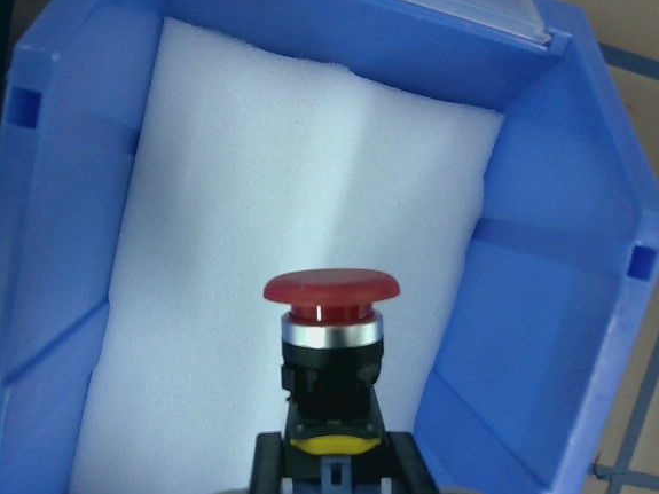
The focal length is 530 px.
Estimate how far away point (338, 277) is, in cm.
16.5
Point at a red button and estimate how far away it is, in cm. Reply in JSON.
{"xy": [323, 296], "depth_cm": 15.5}
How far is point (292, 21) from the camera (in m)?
0.235
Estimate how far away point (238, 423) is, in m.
0.278
